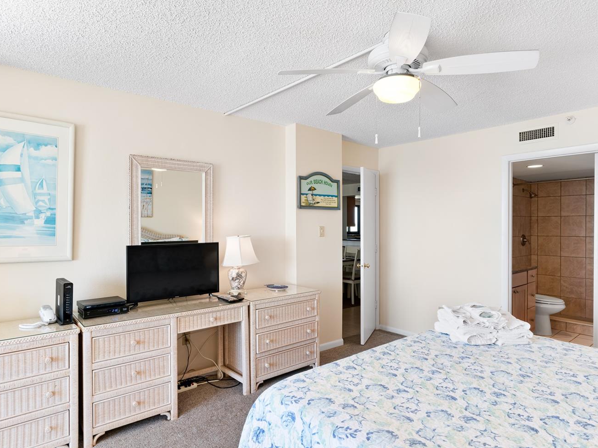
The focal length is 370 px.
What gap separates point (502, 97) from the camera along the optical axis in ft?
9.76

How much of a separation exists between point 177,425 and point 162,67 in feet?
8.05

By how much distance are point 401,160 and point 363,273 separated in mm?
1590

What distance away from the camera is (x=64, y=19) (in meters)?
1.89

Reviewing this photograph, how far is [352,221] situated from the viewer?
7.87 meters

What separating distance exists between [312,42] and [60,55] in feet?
5.13

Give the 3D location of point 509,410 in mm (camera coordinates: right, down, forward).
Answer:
(874, 775, 1502)

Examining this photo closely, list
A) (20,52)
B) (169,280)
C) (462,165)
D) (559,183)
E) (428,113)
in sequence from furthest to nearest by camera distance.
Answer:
(559,183), (462,165), (428,113), (169,280), (20,52)

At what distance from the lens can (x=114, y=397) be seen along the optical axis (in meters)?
2.38

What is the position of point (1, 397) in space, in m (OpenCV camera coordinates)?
(-1.65, 0.96, 2.02)

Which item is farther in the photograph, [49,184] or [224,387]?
[224,387]

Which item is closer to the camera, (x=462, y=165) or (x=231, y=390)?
(x=231, y=390)

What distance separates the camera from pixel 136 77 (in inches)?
103

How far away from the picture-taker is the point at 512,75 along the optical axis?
256 cm

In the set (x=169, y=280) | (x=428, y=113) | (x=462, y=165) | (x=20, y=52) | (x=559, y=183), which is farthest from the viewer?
(x=559, y=183)

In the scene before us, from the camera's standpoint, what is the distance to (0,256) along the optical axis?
238 centimetres

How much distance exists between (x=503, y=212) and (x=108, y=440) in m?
3.96

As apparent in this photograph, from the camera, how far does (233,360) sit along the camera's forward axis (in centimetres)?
328

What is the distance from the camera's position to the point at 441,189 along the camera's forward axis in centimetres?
434

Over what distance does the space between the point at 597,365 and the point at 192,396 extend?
2747 millimetres

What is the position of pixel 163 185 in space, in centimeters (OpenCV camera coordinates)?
(-113, -32, 307)

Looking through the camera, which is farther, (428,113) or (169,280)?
(428,113)

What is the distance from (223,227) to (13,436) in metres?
2.02
